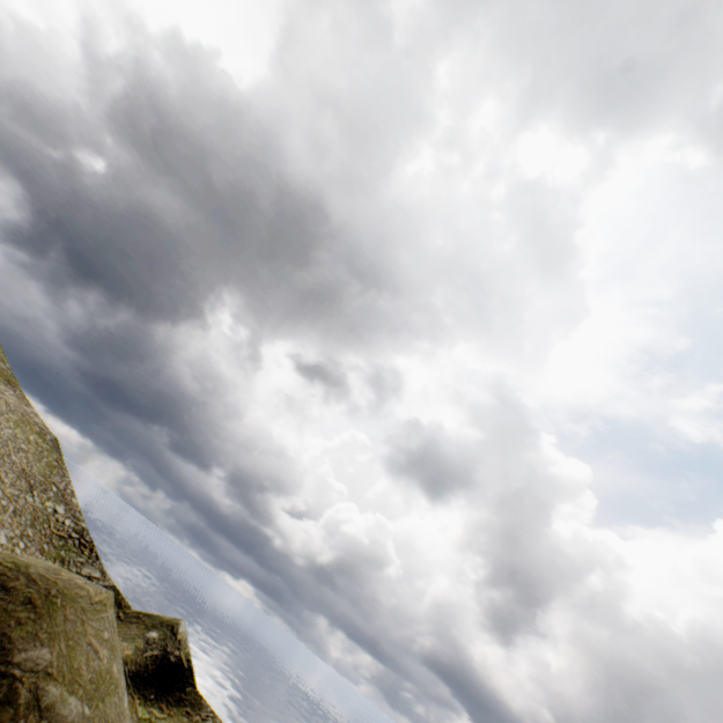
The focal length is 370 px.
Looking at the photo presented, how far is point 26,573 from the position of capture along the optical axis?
16.4m

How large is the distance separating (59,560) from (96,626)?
26.0 m

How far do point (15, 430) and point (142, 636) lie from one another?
86.4 feet

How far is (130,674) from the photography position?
28.3m

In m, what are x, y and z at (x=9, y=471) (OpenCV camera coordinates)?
(-34.00, 10.61, 35.56)

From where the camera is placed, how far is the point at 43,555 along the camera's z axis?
34.0m

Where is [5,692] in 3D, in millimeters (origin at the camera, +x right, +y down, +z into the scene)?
(-11899, 11042, 12319)

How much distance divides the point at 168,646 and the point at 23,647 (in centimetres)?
2405

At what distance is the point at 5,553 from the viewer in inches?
696

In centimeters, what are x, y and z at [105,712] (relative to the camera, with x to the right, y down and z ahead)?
(-1060, 1452, 1533)

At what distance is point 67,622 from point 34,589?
2.01m

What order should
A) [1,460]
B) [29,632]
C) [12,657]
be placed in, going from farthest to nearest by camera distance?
[1,460]
[29,632]
[12,657]

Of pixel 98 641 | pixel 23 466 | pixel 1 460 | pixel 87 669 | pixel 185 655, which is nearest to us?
pixel 87 669

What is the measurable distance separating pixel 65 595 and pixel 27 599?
1.78 meters

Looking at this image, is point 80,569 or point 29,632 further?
point 80,569

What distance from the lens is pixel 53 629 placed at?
588 inches

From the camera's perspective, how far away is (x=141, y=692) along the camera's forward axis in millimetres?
28289

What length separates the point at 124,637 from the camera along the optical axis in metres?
31.0

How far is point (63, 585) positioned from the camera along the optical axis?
664 inches

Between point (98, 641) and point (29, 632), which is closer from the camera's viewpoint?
point (29, 632)

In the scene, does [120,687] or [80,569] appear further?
[80,569]

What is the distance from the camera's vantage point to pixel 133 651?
29970 millimetres

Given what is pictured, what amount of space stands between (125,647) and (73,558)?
41.1 ft
